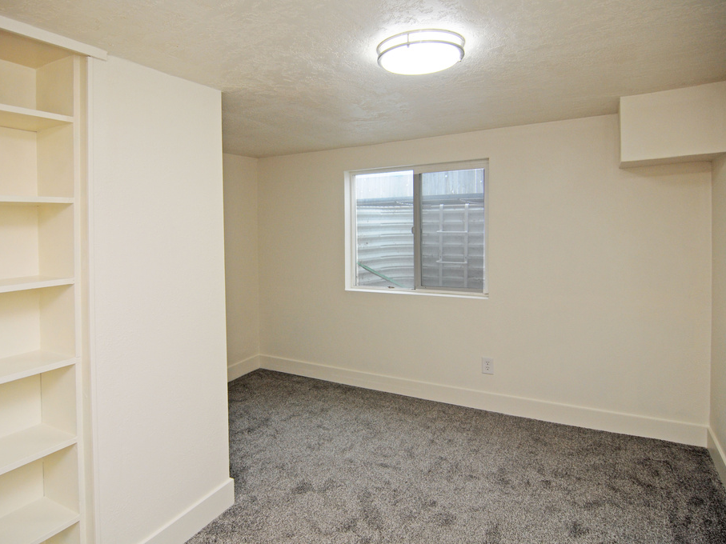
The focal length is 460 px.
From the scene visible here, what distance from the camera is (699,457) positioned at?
2813mm

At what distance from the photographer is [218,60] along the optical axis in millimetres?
1963

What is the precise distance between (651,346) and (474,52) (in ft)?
7.62

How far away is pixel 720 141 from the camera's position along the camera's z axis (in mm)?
2506

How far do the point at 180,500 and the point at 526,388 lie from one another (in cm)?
249

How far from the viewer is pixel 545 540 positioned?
2103 millimetres

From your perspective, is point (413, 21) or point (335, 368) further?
point (335, 368)

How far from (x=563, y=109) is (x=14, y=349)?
10.6 feet

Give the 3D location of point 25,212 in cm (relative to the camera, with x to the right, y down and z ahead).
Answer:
(-142, -25, 189)

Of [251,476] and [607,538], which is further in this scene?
[251,476]

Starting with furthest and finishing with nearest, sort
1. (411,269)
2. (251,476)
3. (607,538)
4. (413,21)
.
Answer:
1. (411,269)
2. (251,476)
3. (607,538)
4. (413,21)

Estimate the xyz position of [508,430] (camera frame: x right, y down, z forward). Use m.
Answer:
(1.03, 1.12, 3.23)

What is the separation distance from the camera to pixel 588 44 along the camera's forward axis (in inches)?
74.9

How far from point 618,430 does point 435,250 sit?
1873mm

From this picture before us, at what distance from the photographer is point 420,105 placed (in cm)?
275

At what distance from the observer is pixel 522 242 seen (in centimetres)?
344

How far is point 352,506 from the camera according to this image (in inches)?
93.5

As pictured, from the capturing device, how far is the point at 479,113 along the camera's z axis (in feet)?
9.76

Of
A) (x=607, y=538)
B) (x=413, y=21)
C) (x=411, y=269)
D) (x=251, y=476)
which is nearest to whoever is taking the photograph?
(x=413, y=21)

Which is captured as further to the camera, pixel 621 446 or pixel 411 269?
pixel 411 269

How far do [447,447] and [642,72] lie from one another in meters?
2.40

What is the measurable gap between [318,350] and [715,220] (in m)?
3.22

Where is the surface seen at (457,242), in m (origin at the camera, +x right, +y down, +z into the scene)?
(0.79, -0.24, 3.82)
